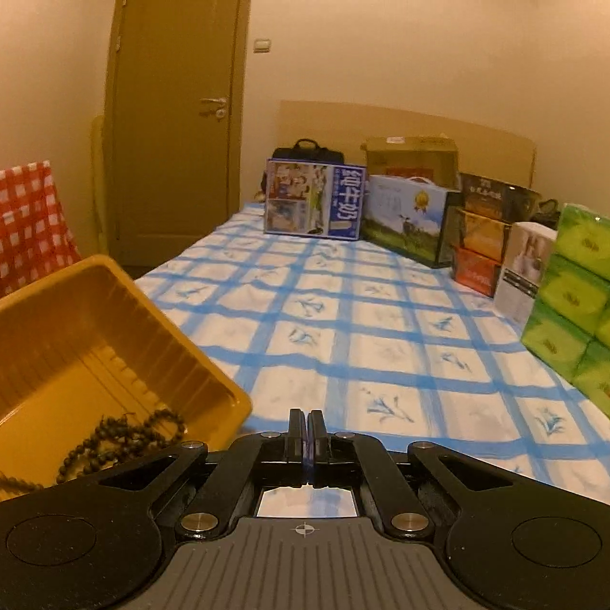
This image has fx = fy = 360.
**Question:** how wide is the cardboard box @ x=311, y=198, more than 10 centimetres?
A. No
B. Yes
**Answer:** B.

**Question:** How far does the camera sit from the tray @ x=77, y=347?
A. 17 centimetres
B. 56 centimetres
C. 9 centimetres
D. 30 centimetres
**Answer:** D.

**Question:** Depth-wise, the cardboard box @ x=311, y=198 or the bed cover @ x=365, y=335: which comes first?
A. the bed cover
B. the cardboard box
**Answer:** A.

